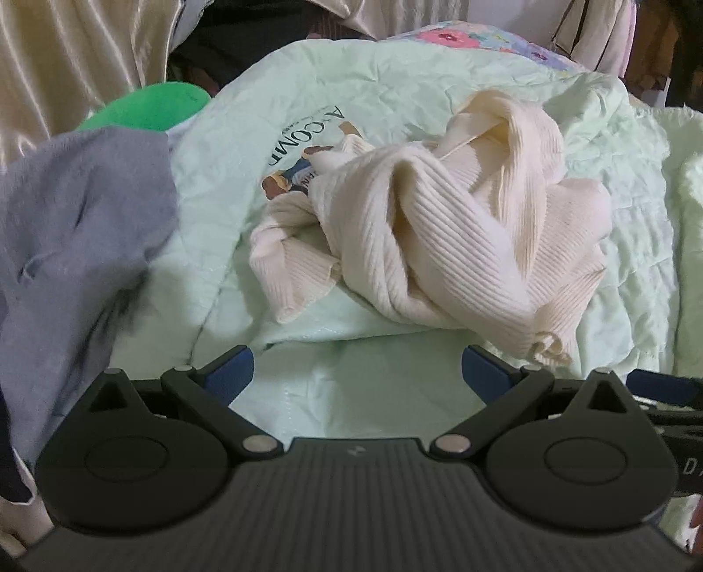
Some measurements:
How far would I have to move to get from the surface at (595, 311) to the surface at (297, 156) in a straight line? Measure in cm. Answer in JSON.
Answer: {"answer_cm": 29.7}
If you stretched a string from the cream ribbed knit garment @ (443, 229) straight to the pale green quilt @ (386, 396), how long would it be? Measure in cm. Answer in JSON.
Answer: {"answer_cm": 10.1}
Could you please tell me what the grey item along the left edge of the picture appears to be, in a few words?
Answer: A crumpled piece of grey fabric
Let me know the depth of the pale green quilt @ (386, 396). Measure in cm. Answer in JSON.
Answer: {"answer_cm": 18.5}
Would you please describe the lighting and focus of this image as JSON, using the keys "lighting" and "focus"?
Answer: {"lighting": "soft and fairly even, with gentle shadows", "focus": "reasonably clear, with fabric folds and ribbing visible, though fine detail looks slightly smoothed"}
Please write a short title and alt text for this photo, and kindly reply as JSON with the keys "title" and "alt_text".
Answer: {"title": "Gripper Facing a Crumpled Knit", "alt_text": "A black gripper with two open fingers points towards a crumpled cream ribbed knit lying on a pale green quilt, with grey fabric on the left and a shiny beige curtain-like cloth behind."}
